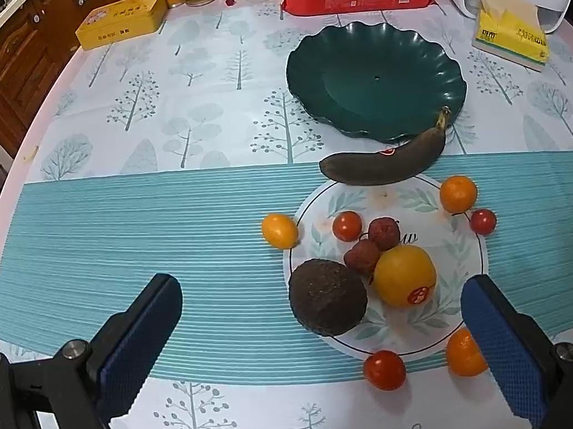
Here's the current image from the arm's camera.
(1) Stitching this image onto the left end of a panorama, would the yellow tissue pack sit nearer the stitch line than the far edge?
Solution: Yes.
(2) If this photo were flipped top to bottom, which half would the blackened banana appear in, right or left?
Solution: Right.
(3) Would the empty dark green scalloped plate @ [375, 80] be on the right or left hand side of a person facing the camera head-on?
Solution: Left.
(4) If the dark avocado drifted to the right in the image, would it gain clearance from the yellow tissue pack?
Solution: No.
(5) Is the yellow tin @ [122, 19] farther from the left or right edge of the photo?
Solution: Right.
